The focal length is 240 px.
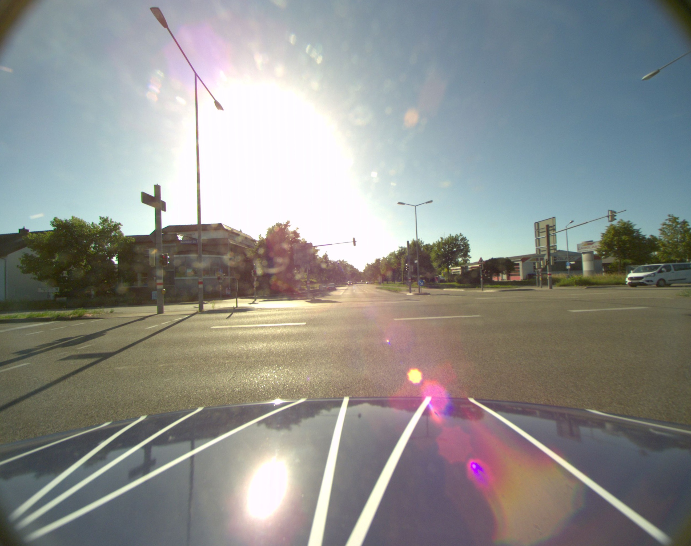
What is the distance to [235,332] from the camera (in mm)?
7504

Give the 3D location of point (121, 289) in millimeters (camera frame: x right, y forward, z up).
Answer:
(-32948, 35545, -2071)

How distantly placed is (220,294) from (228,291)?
1.02m

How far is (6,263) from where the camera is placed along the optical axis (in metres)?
30.1

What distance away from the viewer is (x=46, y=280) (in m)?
27.7

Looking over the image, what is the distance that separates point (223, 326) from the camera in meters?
8.50

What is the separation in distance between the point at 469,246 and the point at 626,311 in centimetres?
4626

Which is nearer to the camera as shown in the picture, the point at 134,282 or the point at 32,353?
the point at 32,353

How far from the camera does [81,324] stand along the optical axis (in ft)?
32.4

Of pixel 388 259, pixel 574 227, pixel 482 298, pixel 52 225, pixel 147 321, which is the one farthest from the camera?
pixel 388 259

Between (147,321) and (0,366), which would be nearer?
(0,366)

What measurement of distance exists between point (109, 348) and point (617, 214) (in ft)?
95.0

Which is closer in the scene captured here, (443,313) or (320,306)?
(443,313)

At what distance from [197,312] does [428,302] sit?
513 inches

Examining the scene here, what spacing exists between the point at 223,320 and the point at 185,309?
27.9 ft

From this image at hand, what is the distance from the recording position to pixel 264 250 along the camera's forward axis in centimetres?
4456

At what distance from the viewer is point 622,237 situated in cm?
3207

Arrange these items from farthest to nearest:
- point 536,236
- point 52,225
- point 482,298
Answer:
point 52,225 → point 536,236 → point 482,298

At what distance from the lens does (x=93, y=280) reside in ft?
94.2

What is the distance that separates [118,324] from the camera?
31.2 ft

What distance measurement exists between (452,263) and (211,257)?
46.8m

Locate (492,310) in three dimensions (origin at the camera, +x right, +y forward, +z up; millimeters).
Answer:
(6089, 10119, -1467)

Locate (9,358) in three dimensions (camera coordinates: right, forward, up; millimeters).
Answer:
(-7852, 5656, -1938)
